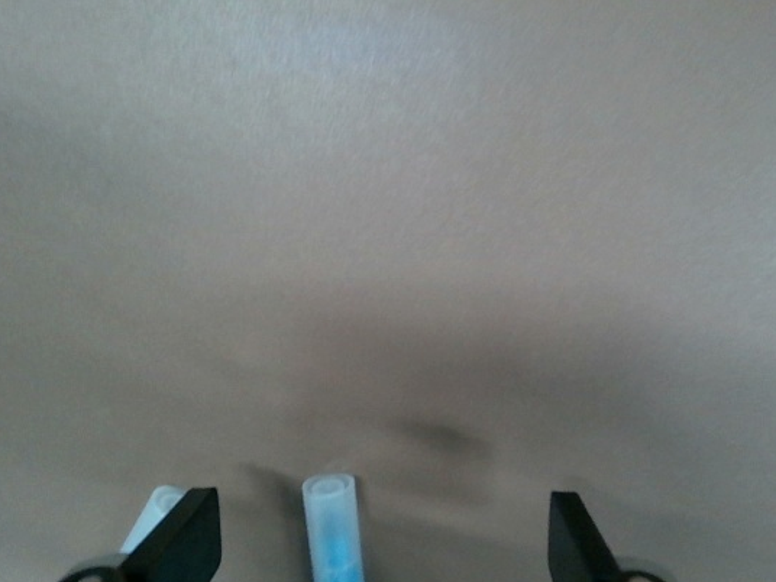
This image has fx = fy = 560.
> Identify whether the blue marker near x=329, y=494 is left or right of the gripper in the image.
left
